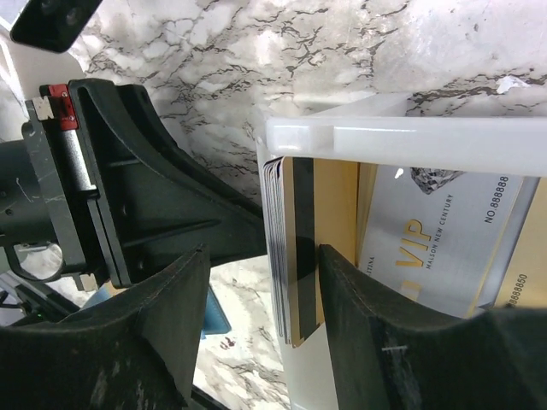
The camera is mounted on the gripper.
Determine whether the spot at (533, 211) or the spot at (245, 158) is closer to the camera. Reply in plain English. The closer one is the spot at (533, 211).
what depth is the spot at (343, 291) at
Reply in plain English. Roughly 9.4cm.
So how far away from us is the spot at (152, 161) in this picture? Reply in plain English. About 15.7cm from the camera.
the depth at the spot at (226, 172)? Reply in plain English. It's about 21.7cm away.
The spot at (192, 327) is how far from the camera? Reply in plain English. 12.0cm from the camera.
